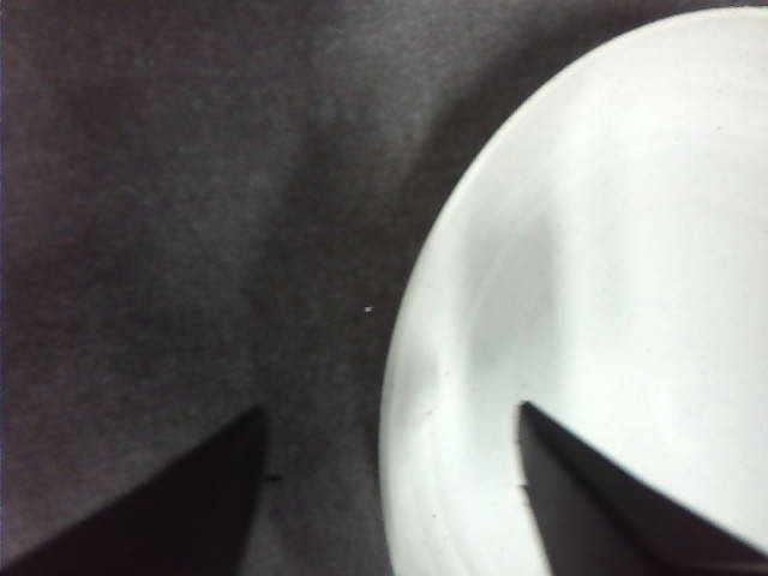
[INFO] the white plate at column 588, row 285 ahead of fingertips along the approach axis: 3 centimetres
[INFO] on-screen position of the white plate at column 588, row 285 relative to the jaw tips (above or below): above
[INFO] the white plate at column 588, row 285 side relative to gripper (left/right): right
